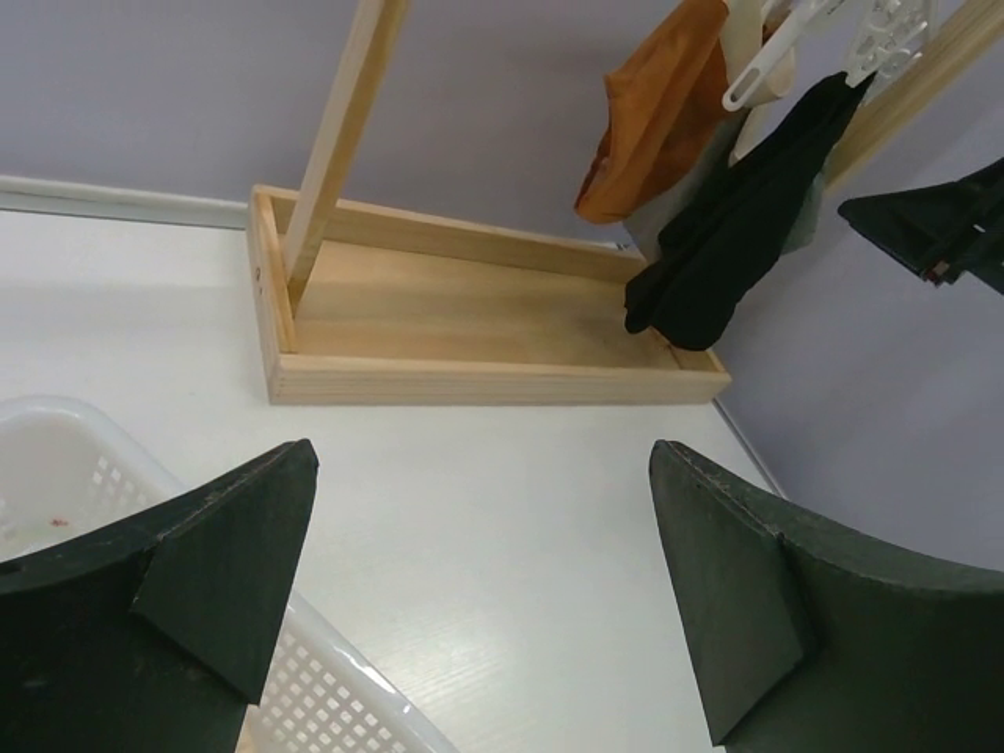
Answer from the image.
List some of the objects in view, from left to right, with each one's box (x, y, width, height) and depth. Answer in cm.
1. white plastic basket: [0, 397, 455, 356]; 34.7 cm
2. wooden rack: [248, 0, 756, 405]; 62.7 cm
3. orange-brown cloth: [576, 0, 153, 224]; 50.1 cm
4. gray cloth: [623, 111, 202, 153]; 63.9 cm
5. black cloth: [624, 72, 247, 278]; 56.5 cm
6. white plastic hanger: [720, 0, 75, 107]; 49.2 cm

